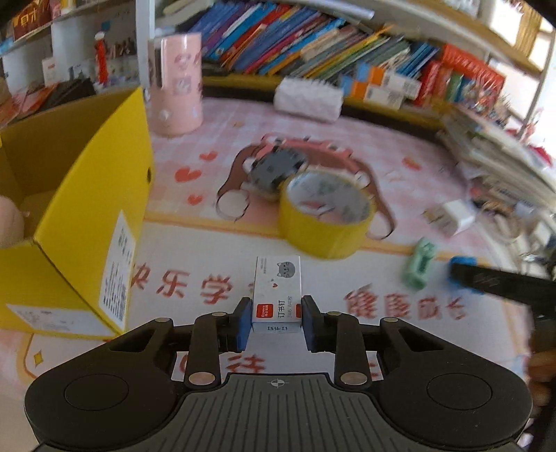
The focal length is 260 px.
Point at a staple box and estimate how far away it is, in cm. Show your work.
Location: (277, 293)
Endpoints: (253, 293), (302, 295)
Size in the image = √((302 − 253)² + (295 − 293)²) = 49 px
True size ≈ 2.7 cm
Depth = focal length × true size ÷ size in the image = 260 × 2.7 ÷ 49 = 14.3 cm
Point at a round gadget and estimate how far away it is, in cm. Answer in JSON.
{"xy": [278, 170], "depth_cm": 26.1}
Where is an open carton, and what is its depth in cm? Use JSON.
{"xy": [87, 215], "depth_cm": 13.0}
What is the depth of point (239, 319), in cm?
10.5
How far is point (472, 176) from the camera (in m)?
0.37
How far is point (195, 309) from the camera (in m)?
0.20
